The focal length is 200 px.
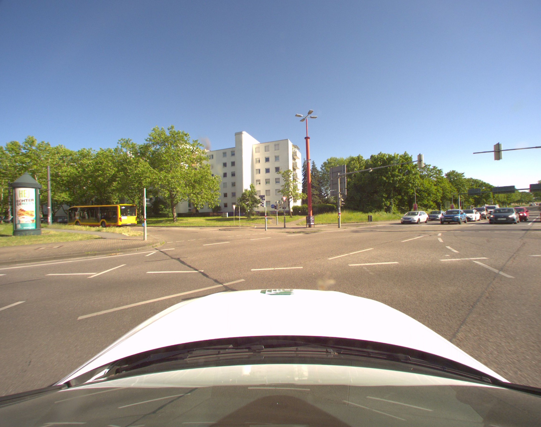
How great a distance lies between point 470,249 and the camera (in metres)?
7.53

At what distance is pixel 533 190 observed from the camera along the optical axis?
52259 millimetres

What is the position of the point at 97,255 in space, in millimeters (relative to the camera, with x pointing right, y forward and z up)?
(-7967, 9146, -1932)

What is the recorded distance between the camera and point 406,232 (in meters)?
13.8

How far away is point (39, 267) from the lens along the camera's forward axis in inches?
280

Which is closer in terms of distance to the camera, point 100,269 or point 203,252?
point 100,269

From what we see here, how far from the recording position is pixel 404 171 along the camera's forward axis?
37408 millimetres

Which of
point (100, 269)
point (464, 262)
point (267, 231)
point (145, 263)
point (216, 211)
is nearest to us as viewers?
point (464, 262)

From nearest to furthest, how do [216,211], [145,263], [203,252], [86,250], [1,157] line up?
[145,263] → [203,252] → [86,250] → [1,157] → [216,211]

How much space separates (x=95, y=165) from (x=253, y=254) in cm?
3687

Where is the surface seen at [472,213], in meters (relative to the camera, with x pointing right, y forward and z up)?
(23.64, 24.10, -0.11)

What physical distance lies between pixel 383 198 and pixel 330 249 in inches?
1371

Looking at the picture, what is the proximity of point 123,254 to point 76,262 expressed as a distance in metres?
1.71

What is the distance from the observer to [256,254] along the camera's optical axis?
8085 mm

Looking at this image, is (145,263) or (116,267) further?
(145,263)

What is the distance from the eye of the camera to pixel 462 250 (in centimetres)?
736

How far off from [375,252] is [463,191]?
91361mm

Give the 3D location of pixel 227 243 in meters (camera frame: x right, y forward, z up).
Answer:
(-2.66, 11.44, -1.76)

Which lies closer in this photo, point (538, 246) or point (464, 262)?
point (464, 262)

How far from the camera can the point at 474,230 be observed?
43.6ft

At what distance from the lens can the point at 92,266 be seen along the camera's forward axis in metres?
6.95

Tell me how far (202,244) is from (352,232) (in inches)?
421

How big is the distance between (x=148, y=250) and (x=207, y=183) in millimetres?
25303
